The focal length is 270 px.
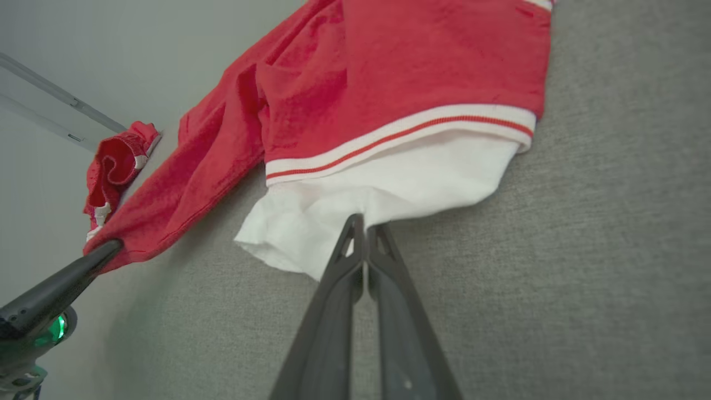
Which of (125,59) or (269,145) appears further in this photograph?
(125,59)

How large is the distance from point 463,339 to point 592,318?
44 millimetres

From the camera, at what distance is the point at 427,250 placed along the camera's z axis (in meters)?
0.128

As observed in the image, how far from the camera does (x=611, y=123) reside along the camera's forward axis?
0.360ft

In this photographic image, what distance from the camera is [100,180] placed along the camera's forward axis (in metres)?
0.428

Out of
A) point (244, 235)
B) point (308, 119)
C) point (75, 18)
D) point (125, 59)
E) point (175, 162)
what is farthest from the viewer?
point (125, 59)

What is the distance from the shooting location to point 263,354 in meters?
0.155

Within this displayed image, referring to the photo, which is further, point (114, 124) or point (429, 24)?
point (114, 124)

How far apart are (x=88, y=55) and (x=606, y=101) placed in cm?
118.7

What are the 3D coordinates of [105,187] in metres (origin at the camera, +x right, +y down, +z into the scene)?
(-0.408, -0.020, 0.433)

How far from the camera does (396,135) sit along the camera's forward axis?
15.1cm

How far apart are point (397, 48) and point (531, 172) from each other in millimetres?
107

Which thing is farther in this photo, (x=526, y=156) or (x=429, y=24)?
(x=429, y=24)

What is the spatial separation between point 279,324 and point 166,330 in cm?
13.1

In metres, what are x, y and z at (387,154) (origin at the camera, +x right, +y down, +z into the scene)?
(0.018, -0.025, 0.155)

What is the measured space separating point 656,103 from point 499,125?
0.193 ft

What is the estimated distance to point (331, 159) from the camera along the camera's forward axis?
0.175m

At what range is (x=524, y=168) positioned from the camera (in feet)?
0.398

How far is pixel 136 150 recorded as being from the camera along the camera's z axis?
1.458 ft

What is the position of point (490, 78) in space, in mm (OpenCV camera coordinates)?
(68, -62, 138)

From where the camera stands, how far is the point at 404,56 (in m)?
0.164

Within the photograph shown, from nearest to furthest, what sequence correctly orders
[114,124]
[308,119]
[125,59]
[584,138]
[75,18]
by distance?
[584,138] → [308,119] → [75,18] → [125,59] → [114,124]
